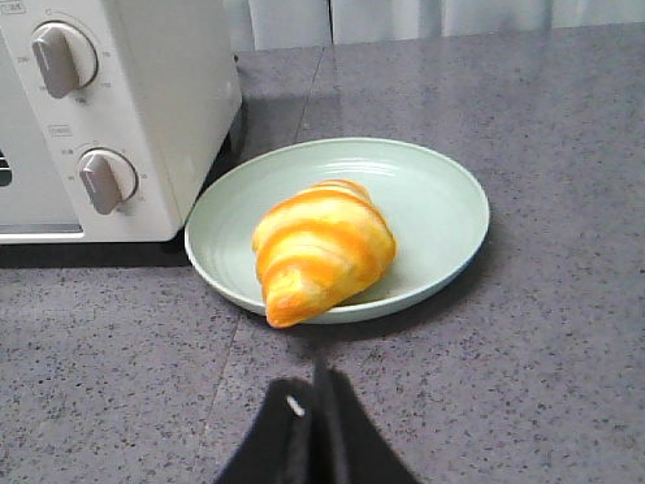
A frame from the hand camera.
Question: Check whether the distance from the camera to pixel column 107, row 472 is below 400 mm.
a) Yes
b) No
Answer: a

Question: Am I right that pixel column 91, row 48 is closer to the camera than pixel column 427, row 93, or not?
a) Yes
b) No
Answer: a

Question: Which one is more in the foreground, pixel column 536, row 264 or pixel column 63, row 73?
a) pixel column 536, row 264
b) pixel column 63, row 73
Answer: b

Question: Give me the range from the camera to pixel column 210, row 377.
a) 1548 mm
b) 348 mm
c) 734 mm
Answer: b

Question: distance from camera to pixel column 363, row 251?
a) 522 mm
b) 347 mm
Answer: b

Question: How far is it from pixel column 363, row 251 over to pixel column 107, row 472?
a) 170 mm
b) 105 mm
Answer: a

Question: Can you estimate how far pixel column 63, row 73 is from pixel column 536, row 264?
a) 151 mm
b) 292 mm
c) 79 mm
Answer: b

